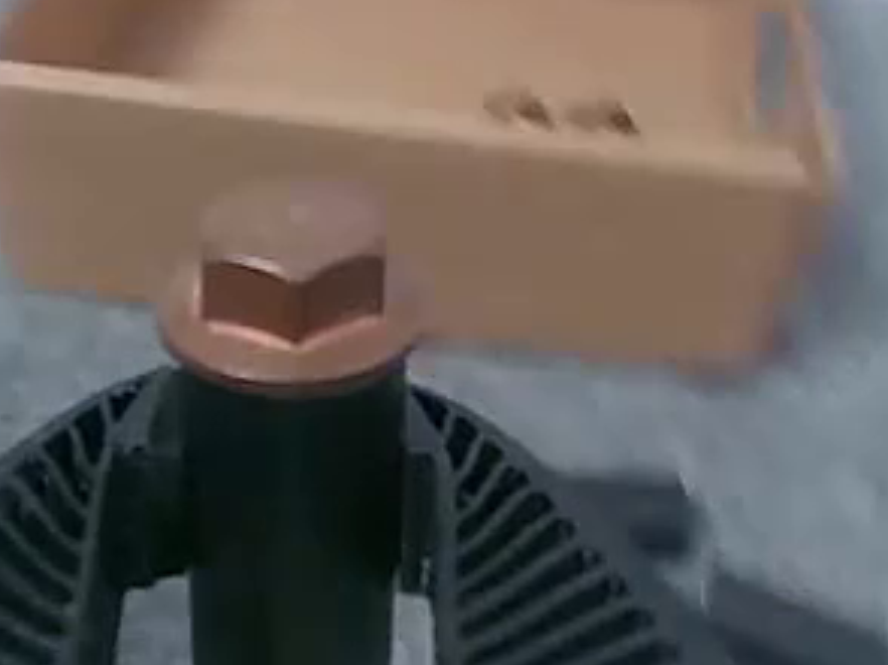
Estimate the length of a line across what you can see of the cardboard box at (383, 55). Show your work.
Real span: about 19.8 cm
Endpoints: (5, 19), (820, 97)
Apparent span = sqrt((820 - 5)^2 + (97 - 19)^2) = 819 px
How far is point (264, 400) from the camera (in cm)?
11.0
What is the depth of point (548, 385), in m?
0.328
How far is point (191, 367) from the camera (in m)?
0.112
